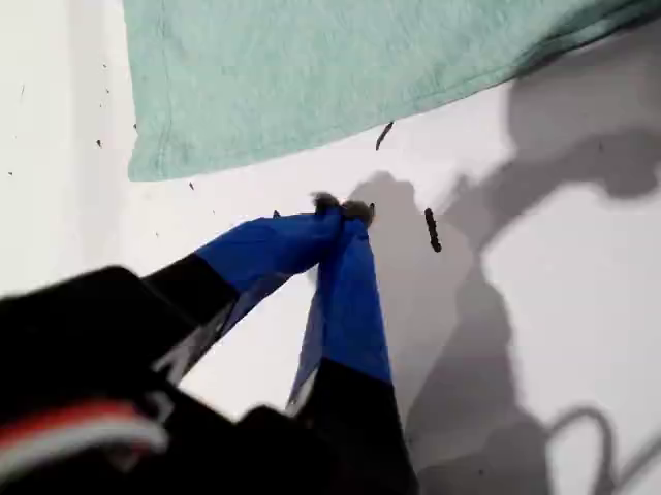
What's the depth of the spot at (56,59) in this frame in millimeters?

About 282mm.

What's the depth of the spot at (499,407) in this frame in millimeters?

About 189mm.

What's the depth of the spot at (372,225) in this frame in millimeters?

About 208mm.

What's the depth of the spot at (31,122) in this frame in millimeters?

About 297mm.

